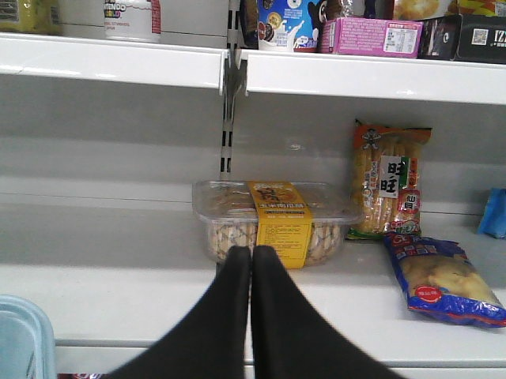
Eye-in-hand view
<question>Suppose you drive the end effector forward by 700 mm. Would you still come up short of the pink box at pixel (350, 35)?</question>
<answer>No.</answer>
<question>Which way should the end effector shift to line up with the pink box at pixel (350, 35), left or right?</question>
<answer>right</answer>
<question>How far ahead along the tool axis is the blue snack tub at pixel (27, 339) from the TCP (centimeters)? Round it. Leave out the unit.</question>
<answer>16</answer>
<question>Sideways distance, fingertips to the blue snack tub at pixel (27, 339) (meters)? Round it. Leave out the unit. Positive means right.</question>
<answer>-0.19</answer>
